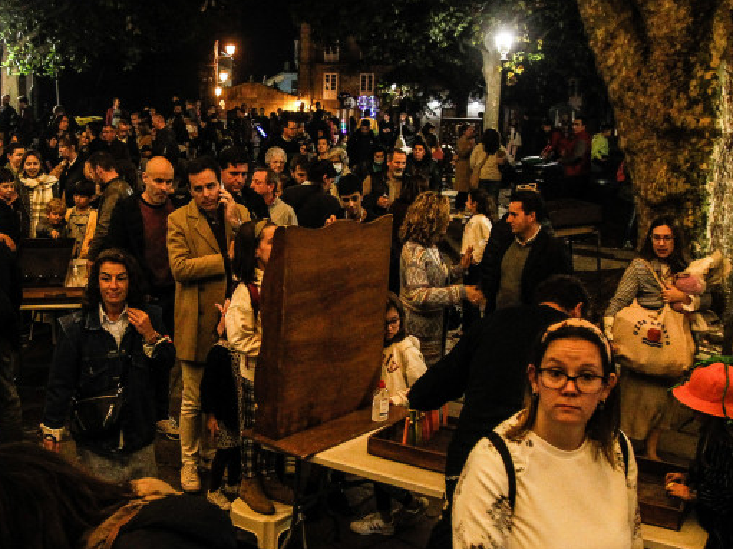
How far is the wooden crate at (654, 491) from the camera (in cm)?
350.4
